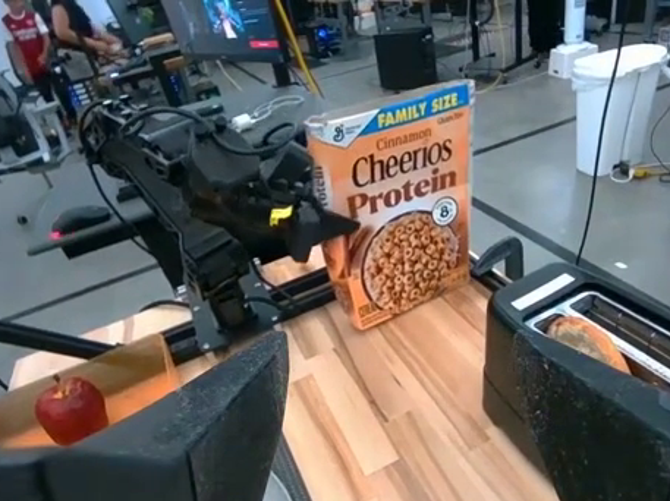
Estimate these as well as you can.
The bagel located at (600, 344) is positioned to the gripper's right.
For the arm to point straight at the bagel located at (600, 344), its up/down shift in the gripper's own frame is 0.141 m down.
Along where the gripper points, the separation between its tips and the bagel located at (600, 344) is 0.247 m.
